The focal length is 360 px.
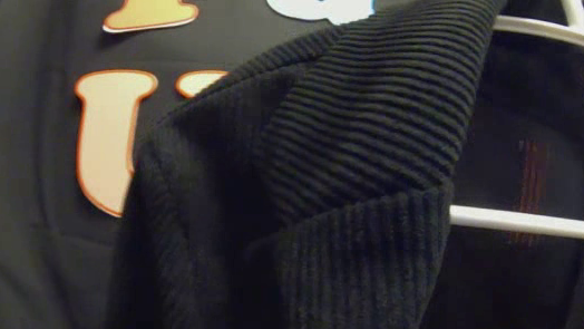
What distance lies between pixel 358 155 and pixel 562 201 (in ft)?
0.32

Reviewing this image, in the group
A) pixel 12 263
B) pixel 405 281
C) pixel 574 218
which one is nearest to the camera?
pixel 405 281

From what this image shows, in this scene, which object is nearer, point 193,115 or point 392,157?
point 392,157

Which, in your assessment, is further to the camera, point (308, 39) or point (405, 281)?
point (308, 39)

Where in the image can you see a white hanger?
[580, 229]

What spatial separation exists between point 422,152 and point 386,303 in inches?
1.72

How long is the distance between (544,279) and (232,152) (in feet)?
0.47

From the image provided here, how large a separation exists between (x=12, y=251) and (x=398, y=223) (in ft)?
2.42

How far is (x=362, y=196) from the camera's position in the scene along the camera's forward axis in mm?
89

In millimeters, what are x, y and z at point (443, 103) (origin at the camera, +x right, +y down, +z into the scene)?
(39, -20, 87)

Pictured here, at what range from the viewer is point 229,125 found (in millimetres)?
132

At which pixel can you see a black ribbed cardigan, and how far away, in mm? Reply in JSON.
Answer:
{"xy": [314, 207], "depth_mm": 96}

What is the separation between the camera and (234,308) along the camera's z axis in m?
0.12

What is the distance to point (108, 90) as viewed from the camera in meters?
0.57

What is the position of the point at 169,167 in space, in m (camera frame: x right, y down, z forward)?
(-0.047, 0.000, 0.132)

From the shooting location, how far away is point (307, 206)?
0.10m

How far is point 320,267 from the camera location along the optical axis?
0.288 ft

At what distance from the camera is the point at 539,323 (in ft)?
0.38

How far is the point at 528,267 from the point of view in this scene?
0.402ft
